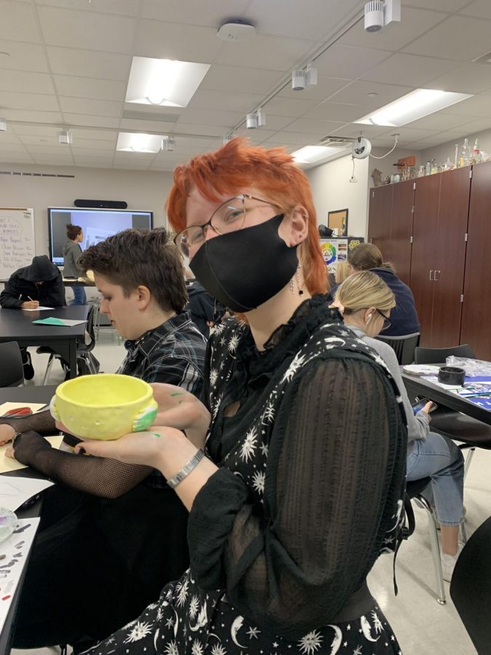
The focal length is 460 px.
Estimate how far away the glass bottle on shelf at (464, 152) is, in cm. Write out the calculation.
Edges: (467, 138), (463, 166)
Physical span ~ 34.6 cm
Span in the image = sqrt((467 - 463)**2 + (166 - 138)**2) = 28 px
Distance = focal length * physical span / span in the image = 460 * 34.6 / 28 = 568.4 cm
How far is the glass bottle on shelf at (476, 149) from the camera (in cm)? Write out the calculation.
Edges: (477, 139), (472, 163)
Physical span ~ 27.2 cm
Span in the image = sqrt((477 - 472)**2 + (163 - 139)**2) = 25 px
Distance = focal length * physical span / span in the image = 460 * 27.2 / 25 = 500.5 cm
